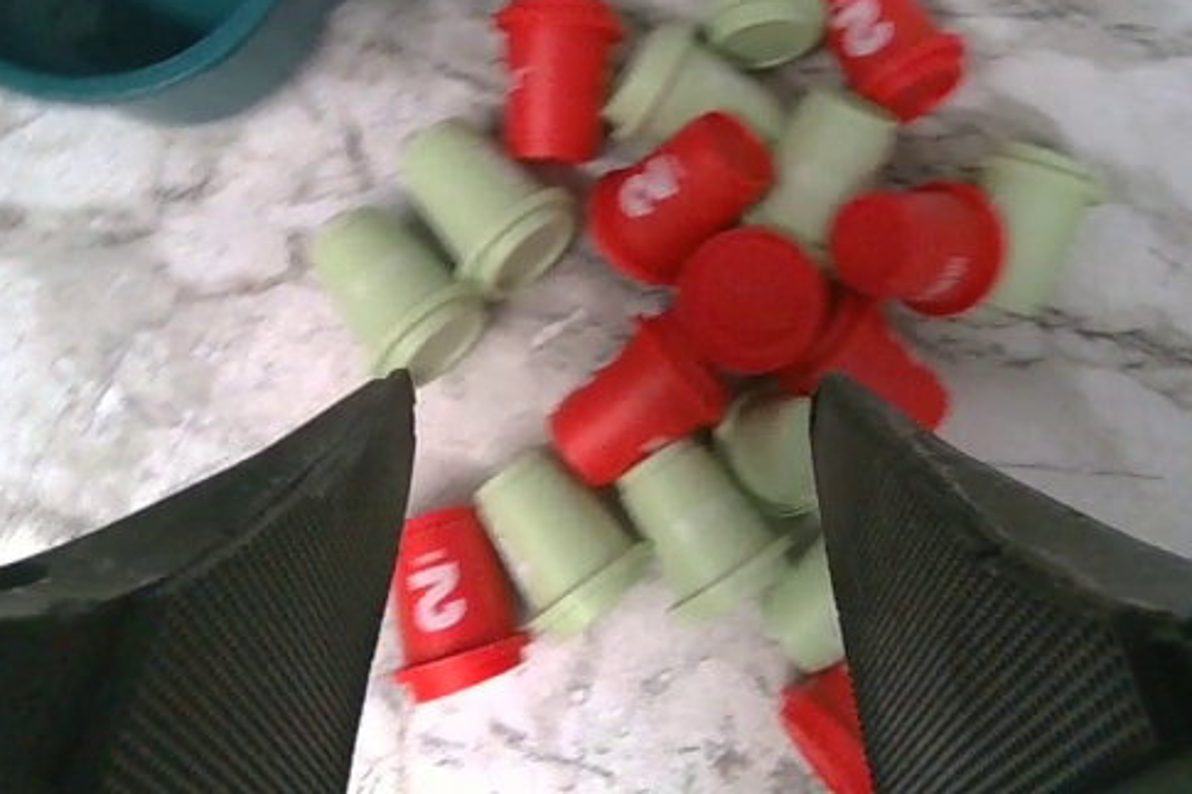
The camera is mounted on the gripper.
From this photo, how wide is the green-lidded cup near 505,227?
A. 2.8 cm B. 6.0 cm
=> A. 2.8 cm
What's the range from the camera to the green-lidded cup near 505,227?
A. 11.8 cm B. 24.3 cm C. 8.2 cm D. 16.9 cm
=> B. 24.3 cm
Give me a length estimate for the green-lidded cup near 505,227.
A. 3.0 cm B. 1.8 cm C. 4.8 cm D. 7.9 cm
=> C. 4.8 cm
